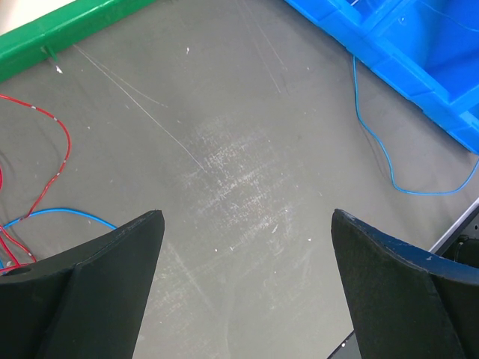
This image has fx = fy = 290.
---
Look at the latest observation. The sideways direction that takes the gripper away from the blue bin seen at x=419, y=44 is left.
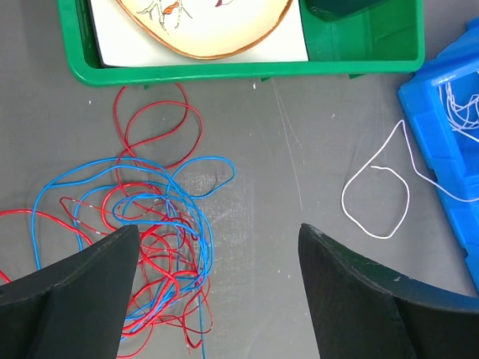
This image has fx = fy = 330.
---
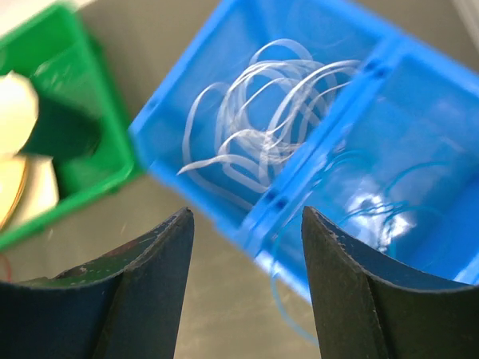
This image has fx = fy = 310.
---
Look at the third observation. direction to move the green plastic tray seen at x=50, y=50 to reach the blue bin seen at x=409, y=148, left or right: right
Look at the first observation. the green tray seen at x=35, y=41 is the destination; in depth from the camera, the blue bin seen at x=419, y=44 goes closer
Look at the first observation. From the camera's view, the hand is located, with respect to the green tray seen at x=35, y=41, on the right.
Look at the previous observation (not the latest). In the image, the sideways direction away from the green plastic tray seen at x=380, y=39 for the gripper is left.
